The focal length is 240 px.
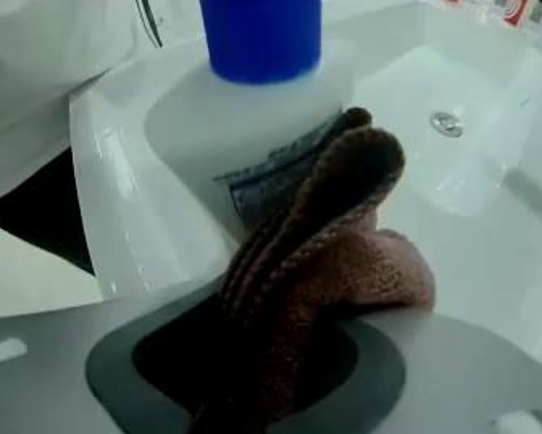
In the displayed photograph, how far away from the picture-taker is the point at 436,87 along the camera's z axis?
0.41 meters

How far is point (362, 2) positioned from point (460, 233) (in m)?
0.46

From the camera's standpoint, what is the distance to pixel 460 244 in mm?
287

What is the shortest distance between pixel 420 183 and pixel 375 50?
0.30 meters

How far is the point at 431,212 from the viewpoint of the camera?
0.31 m

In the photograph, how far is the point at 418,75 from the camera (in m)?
0.43

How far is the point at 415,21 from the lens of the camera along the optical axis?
426mm

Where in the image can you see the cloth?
(308,236)

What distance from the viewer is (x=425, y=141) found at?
14.06 inches

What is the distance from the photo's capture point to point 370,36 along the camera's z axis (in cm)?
38.4

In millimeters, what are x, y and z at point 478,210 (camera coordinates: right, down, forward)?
(303, 6, 304)

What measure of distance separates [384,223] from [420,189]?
0.08 meters

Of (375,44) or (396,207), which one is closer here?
(396,207)

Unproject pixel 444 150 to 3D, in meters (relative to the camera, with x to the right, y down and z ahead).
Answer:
(0.289, -0.095, 0.347)

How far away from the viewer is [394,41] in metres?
0.42

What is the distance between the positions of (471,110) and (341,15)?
32.6 centimetres
